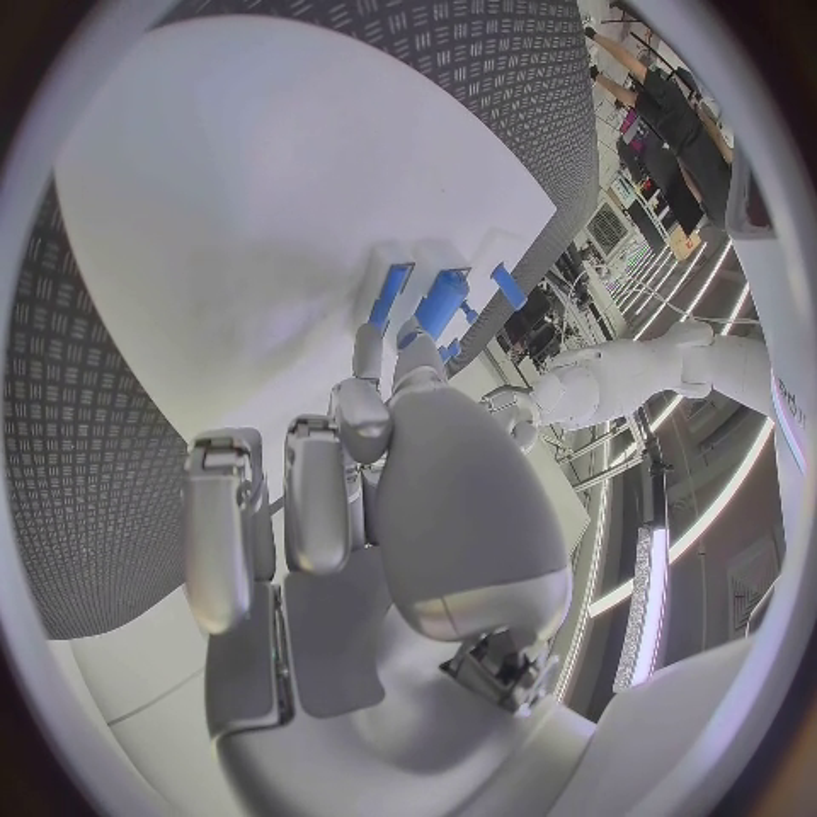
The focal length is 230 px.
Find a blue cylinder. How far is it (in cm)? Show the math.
Position in the image: (450, 288)
Opposite edges: (429, 293), (455, 310)
Size in pixels = √((455 - 429)² + (310 - 293)²) = 31 px
True size ≈ 1.9 cm
Depth = focal length × true size / size in pixels = 230 × 1.9 / 31 = 14.1 cm
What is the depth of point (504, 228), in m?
0.171
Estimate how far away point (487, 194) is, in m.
0.122
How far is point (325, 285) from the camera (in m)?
0.099
